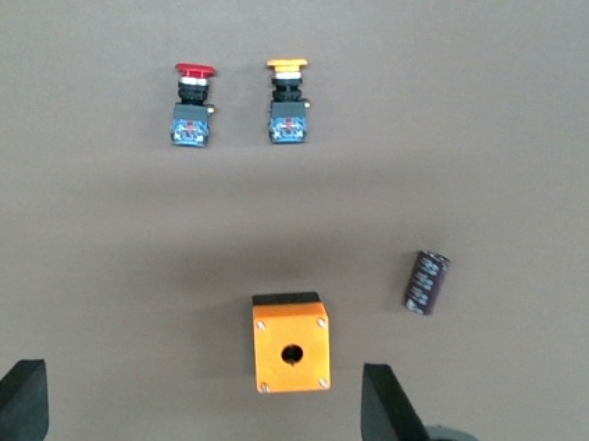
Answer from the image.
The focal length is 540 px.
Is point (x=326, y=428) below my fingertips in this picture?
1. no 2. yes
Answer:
2
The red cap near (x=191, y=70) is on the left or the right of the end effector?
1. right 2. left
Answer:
2
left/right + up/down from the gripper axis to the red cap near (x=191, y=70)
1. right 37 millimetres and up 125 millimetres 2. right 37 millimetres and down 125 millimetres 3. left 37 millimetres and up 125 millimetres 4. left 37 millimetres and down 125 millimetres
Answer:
3
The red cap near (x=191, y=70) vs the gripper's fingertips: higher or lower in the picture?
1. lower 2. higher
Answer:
2
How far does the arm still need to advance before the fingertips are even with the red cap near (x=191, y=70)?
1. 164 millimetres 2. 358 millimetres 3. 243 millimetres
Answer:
2
